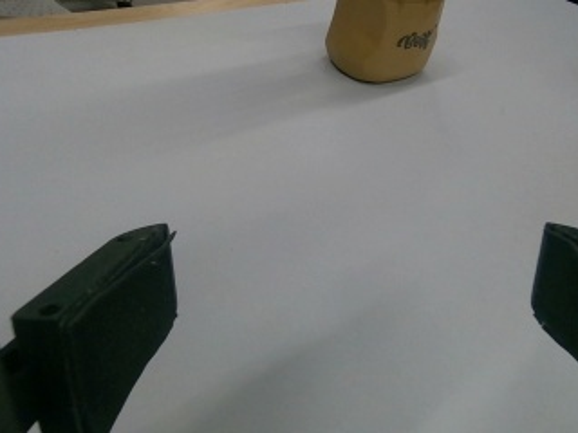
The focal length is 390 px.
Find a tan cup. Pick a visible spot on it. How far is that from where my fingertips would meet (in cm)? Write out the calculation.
Where the fingertips would meet: pixel (346, 242), depth ≈ 11.4 cm
Tan cup: pixel (383, 31), depth ≈ 27.0 cm
Ahead = object depth - fingertip depth = 27.0 - 11.4 = 15.6 cm
Right of the fingertips ≈ 3.9 cm
Down from the fingertips ≈ -13.6 cm
Total distance = √(ahead² + right² + down²) = √(15.6² + 3.9² + (-13.6)²) = 21.1 cm
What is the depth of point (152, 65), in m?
0.28
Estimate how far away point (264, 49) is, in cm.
32.5
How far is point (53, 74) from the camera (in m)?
0.26
